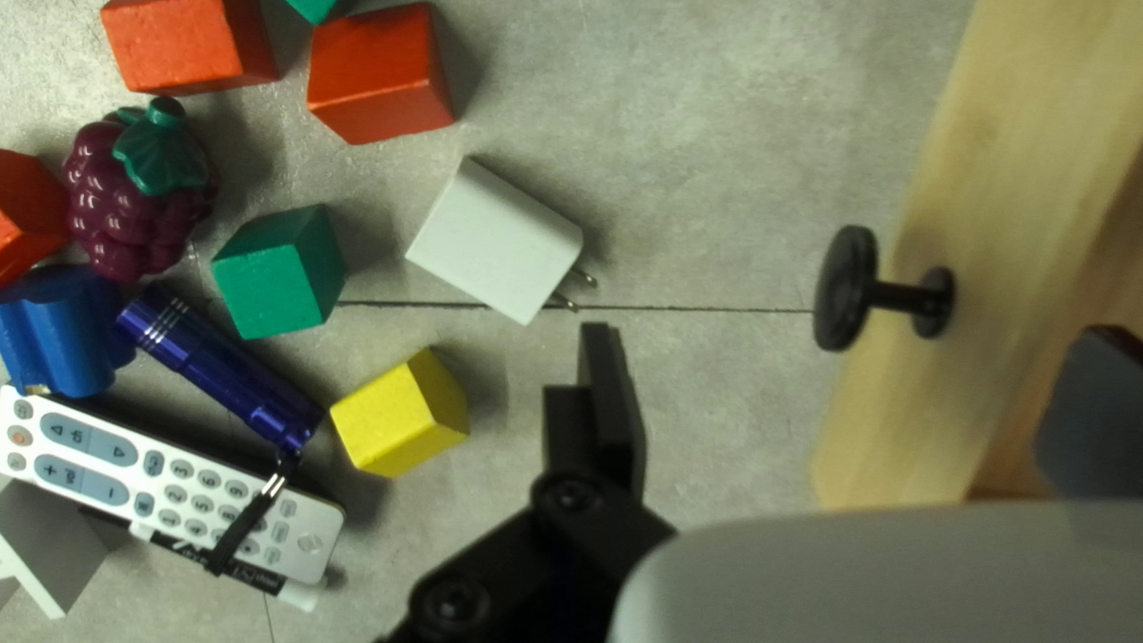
1. Which way should I push the round black knob to get it closer to the white plug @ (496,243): right or left, from the camera's view?
a. right
b. left
b.
2. For the yellow block @ (404,416) and the round black knob to be equally far from the camera by moving only the yellow block @ (404,416), should the yellow block @ (404,416) go toward the camera or away from the camera?
a. toward the camera
b. away from the camera
a.
3. To push the round black knob out of the shot without it ever being centred, should the camera turn left or right?
a. left
b. right
a.
4. Moving straight from the camera at a steady speed, which of the white plug or the round black knob would be reached later?
a. the white plug
b. the round black knob
a.
